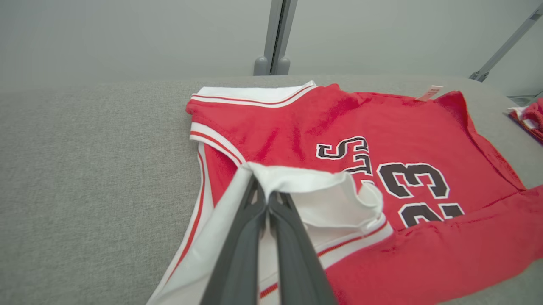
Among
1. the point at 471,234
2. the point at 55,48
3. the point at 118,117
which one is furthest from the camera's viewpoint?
the point at 55,48

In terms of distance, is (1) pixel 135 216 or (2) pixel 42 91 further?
(2) pixel 42 91

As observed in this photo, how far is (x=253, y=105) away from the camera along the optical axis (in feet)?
0.816

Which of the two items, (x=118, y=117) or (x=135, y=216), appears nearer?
(x=135, y=216)

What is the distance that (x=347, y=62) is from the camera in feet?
2.389

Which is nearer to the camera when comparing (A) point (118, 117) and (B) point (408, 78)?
(A) point (118, 117)

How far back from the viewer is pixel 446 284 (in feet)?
0.538

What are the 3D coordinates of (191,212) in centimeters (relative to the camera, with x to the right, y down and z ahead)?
(-6.6, 4.1, 17.0)

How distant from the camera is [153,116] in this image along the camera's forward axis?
0.236 meters

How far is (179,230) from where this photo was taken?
160 mm

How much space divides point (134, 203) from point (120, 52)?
1.759 ft

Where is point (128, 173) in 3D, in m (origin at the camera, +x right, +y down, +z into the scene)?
(-0.129, 0.010, 0.185)

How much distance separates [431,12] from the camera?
25.49 inches

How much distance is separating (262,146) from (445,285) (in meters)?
0.197

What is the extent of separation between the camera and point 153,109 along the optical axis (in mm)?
246

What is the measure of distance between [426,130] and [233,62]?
0.533 m

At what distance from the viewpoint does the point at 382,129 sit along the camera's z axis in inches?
10.56

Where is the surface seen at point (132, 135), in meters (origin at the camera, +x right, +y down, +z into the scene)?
(-0.144, -0.028, 0.214)

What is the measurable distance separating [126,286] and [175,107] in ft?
0.627

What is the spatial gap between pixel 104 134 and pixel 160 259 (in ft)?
0.491

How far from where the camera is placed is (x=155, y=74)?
0.581 meters

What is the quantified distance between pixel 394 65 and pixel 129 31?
34.44 inches

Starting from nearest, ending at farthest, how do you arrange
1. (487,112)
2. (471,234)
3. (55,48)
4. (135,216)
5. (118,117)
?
(135,216) < (471,234) < (118,117) < (487,112) < (55,48)
